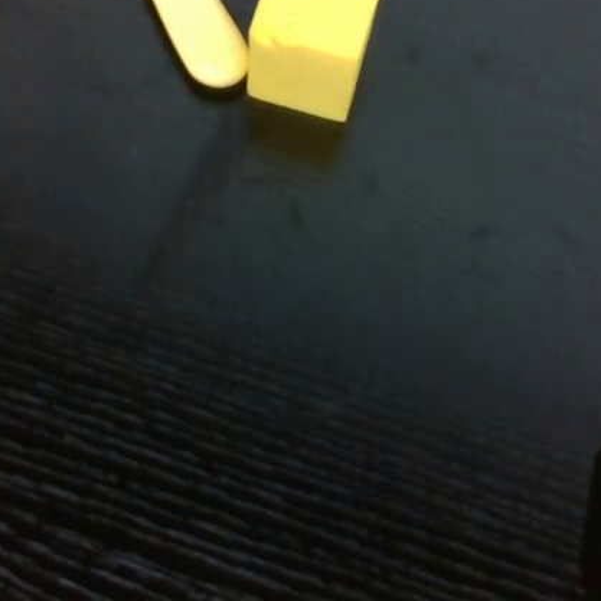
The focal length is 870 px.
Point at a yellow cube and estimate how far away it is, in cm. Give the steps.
Location: (317, 3)
Opposite edges: (254, 15), (366, 46)
Span in pixels = sqrt((366 - 254)^2 + (46 - 15)^2) = 116 px
Real span ≈ 3.5 cm
Depth = focal length * real span / span in pixels = 870 * 3.5 / 116 = 26.2 cm
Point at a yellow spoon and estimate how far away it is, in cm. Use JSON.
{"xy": [209, 42], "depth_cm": 30.0}
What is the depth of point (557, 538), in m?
0.26
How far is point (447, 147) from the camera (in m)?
0.30
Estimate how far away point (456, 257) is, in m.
0.29
